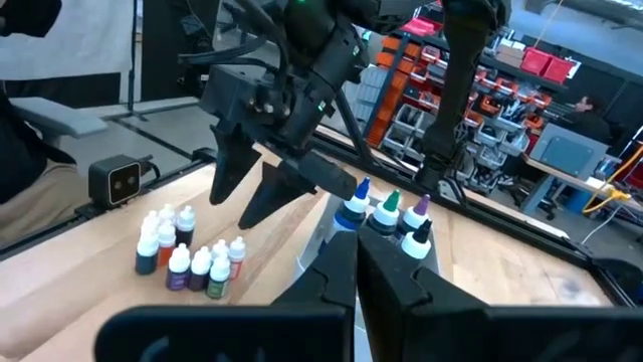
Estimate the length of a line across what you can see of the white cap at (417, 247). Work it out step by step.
Physical size ≈ 2.9 cm
Edge pixels: (403, 239), (428, 253)
Apparent size = √((428 − 403)² + (253 − 239)²) = 29 px
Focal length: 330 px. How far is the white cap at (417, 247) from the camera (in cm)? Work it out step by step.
Depth = focal length × physical size ÷ apparent size = 330 × 2.9 ÷ 29 = 33.0 cm
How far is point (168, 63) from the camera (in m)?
2.676
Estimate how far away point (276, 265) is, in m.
0.379
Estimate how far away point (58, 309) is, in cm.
25.4
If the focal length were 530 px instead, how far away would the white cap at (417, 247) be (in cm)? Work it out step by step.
Depth = focal length × physical size ÷ apparent size = 530 × 2.9 ÷ 29 = 53.0 cm
